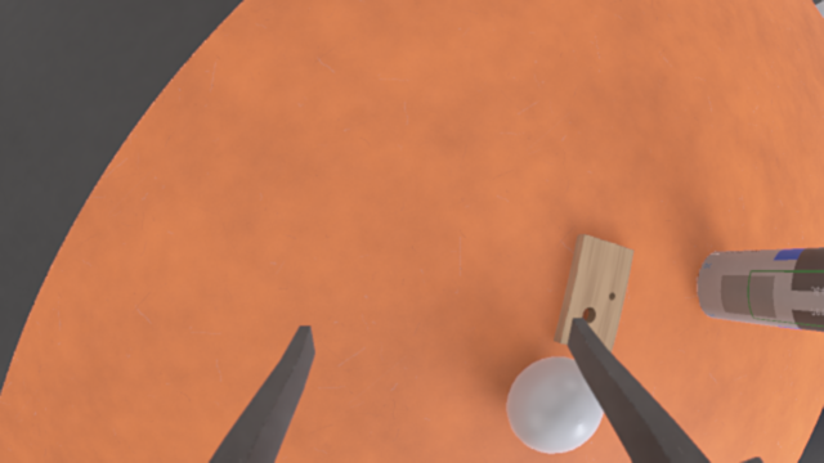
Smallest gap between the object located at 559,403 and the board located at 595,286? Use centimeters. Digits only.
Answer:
1.1
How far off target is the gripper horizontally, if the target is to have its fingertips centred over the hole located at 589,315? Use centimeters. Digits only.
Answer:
11.1
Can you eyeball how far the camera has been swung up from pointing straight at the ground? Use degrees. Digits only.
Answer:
9
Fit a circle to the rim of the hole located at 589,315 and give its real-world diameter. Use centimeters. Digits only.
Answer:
1.1
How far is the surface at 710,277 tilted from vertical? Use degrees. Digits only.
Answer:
0
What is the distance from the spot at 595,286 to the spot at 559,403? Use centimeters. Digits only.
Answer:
8.5
